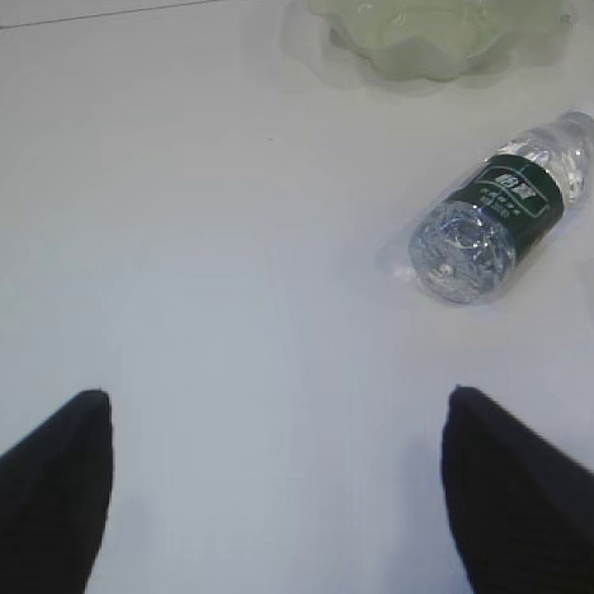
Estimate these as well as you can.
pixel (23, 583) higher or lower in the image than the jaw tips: Lower.
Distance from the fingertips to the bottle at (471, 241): 278 mm.
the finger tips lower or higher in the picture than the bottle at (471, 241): Lower.
